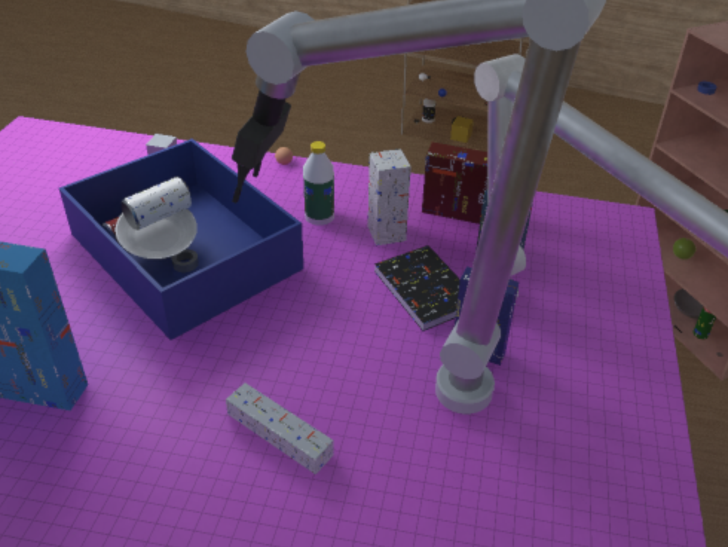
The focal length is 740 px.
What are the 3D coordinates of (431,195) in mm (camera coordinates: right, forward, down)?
(152, 1647, -176)

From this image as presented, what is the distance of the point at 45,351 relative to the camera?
1180mm

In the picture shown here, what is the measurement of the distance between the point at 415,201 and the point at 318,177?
0.269m

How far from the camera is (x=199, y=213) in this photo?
166.7 centimetres

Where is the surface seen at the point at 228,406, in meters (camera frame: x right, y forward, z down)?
(-0.219, 1.250, 0.214)

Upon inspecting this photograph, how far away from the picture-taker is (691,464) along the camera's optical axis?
1194 mm

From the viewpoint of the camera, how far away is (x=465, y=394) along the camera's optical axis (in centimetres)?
125.4

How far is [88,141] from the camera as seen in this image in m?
1.881

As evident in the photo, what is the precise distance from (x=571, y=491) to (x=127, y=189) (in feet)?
3.568

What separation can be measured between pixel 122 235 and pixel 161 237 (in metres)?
0.073

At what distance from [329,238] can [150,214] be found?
1.203 ft

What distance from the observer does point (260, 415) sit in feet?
3.995

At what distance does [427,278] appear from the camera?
1490 mm

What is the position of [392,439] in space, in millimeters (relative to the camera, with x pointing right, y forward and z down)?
(49, 1231, 268)

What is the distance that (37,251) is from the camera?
1.107 m

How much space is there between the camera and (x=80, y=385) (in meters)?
1.289

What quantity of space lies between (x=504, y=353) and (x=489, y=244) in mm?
372
